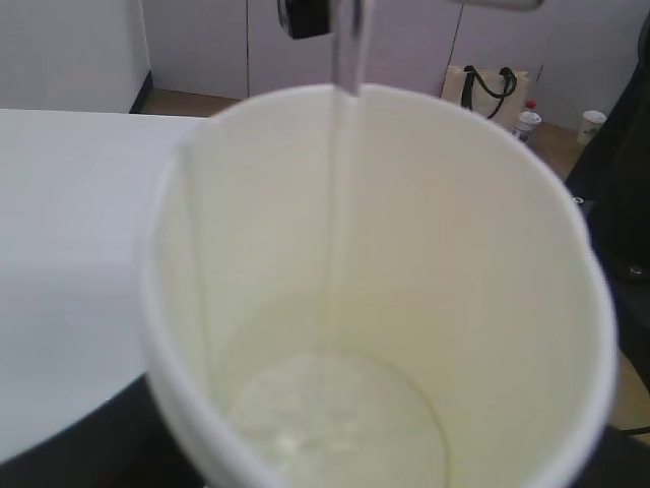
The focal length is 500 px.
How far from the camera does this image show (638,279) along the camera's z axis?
30.2cm

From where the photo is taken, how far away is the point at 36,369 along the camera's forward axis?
9.61 inches

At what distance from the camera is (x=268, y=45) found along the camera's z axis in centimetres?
175.6

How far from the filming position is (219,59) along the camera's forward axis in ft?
5.878

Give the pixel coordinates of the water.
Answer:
(340,194)

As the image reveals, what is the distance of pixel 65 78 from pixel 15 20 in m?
0.227

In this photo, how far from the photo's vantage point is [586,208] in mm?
339

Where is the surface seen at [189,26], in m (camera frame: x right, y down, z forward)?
(-0.464, -0.684, 1.720)

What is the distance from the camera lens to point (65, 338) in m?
0.260

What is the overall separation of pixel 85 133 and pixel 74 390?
0.831 feet

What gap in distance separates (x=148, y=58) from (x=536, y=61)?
1472 millimetres

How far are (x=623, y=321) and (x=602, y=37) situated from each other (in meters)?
2.022

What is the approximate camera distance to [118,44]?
1.465m

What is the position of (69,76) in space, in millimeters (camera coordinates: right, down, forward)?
(-586, -345, 1156)

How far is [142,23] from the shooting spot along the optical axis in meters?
1.682

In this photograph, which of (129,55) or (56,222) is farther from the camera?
(129,55)

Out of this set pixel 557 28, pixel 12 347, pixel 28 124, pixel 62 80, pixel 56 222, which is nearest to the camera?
pixel 12 347

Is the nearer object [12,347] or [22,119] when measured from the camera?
[12,347]
